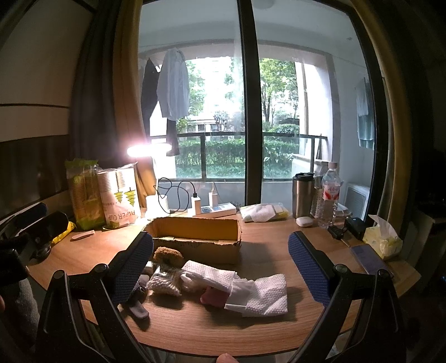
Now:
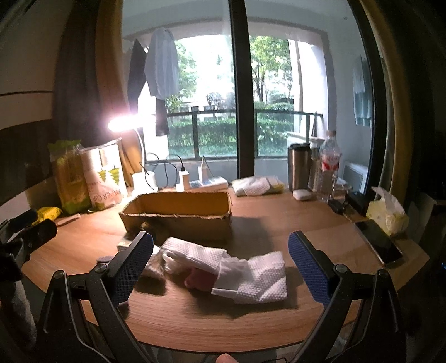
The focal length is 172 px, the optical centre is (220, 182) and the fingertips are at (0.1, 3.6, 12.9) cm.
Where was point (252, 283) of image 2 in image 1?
[258, 300]
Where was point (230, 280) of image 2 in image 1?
[240, 297]
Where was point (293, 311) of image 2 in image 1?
[292, 323]
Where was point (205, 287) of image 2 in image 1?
[219, 303]
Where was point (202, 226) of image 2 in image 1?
[215, 251]
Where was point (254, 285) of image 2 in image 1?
[260, 302]
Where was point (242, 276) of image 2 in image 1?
[250, 294]
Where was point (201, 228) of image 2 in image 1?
[215, 253]
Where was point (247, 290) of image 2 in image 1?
[254, 305]
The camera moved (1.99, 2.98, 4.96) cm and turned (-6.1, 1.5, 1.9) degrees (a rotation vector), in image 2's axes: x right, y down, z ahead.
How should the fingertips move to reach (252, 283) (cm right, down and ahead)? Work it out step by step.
Same point in image 1: (258, 300)
Lens distortion: too large to triangulate
Depth ≈ 23.2 cm
Right of the camera ≈ 5.0 cm
Down from the camera ≈ 15.7 cm
Offset = (right, down, depth) - fingertips = (5.0, 15.7, 23.2) - (0.1, 3.6, 12.9) = (4.9, 12.1, 10.3) cm
Between the fingers? no
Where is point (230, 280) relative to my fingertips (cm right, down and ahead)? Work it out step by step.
Same point in image 1: (240, 297)
Lens distortion: too large to triangulate
Depth ≈ 23.5 cm
Right of the camera ≈ 1.6 cm
Down from the camera ≈ 15.2 cm
Offset = (right, down, depth) - fingertips = (1.6, 15.2, 23.5) - (0.1, 3.6, 12.9) = (1.5, 11.6, 10.6) cm
Between the fingers? no
